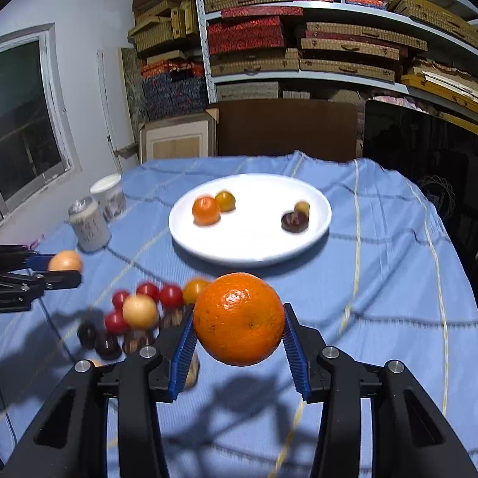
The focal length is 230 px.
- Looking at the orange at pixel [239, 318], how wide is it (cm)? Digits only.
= 4.2
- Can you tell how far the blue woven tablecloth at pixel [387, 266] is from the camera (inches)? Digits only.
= 9.6
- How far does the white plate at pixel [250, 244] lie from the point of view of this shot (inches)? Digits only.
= 12.9
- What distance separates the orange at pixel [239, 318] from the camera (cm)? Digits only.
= 9.2
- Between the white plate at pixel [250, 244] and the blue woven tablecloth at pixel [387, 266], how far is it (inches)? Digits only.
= 7.6
